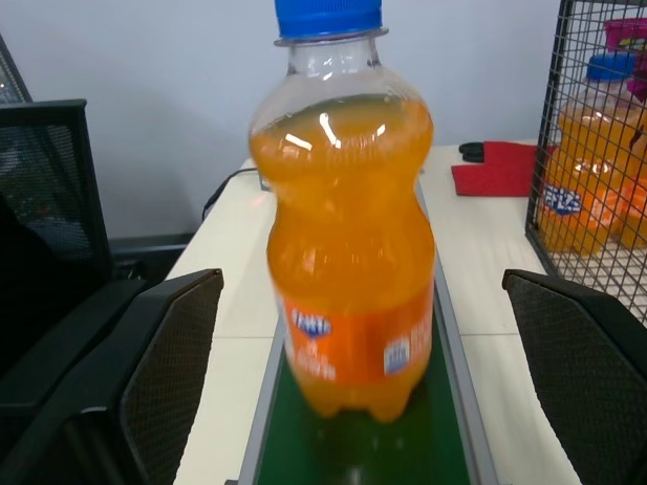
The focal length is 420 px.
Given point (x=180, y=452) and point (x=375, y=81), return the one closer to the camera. Point (x=180, y=452), by the look of it.
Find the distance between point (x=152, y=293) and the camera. 7.8 cm or so.
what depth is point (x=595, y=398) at Its depth is about 6.8 cm.
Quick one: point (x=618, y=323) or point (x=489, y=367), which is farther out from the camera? Probably point (x=489, y=367).
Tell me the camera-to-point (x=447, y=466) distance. Point (x=447, y=466) sits about 15.4 cm away.
